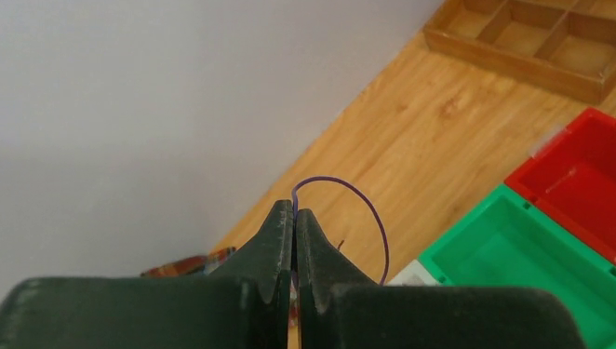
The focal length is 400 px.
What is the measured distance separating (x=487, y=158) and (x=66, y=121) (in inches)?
20.35

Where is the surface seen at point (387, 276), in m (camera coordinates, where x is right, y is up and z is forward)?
(0.101, -0.131, 0.520)

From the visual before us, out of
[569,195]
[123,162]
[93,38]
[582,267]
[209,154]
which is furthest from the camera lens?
[209,154]

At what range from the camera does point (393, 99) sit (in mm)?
647

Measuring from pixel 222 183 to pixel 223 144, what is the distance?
0.069 metres

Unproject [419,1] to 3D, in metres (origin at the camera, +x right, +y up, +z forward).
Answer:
(0.180, 0.281, 0.648)

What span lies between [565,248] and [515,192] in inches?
2.67

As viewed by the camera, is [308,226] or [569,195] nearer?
[308,226]

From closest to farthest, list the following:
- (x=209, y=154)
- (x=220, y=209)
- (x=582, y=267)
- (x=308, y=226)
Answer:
(x=308, y=226) < (x=582, y=267) < (x=209, y=154) < (x=220, y=209)

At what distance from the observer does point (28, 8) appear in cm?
37.0

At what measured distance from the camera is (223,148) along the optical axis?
589mm

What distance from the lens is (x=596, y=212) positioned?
44.1cm

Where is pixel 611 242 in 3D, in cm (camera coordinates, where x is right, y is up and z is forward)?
(31.5, -7.0, 42.3)

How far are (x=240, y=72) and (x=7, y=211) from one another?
32.9cm

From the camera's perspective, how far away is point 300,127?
0.652 metres

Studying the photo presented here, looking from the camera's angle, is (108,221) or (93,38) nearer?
(93,38)

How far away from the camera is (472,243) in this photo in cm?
45.8

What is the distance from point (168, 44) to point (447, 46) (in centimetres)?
41.0

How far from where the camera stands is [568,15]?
0.520 m

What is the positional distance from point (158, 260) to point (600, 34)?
27.37 inches

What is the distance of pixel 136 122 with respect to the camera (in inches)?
19.40

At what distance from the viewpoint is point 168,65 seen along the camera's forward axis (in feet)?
1.568

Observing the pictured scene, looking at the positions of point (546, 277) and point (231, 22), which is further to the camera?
point (231, 22)
